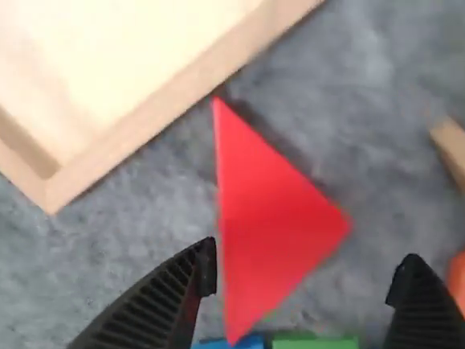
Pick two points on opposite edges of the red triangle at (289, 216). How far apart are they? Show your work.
Actual size ≈ 4.6 cm
Edges: (220, 221), (342, 213)
Size in pixels = √((342 − 220)² + (221 − 213)²) = 122 px
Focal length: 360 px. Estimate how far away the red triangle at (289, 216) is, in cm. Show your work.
Distance from the camera = focal length × actual size ÷ size in pixels = 360 × 4.6 ÷ 122 = 13.6 cm
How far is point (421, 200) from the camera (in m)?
0.139
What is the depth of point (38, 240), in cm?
14.0
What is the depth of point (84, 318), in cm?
15.4
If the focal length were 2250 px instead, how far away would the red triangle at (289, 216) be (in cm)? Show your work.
Distance from the camera = focal length × actual size ÷ size in pixels = 2250 × 4.6 ÷ 122 = 84.8 cm
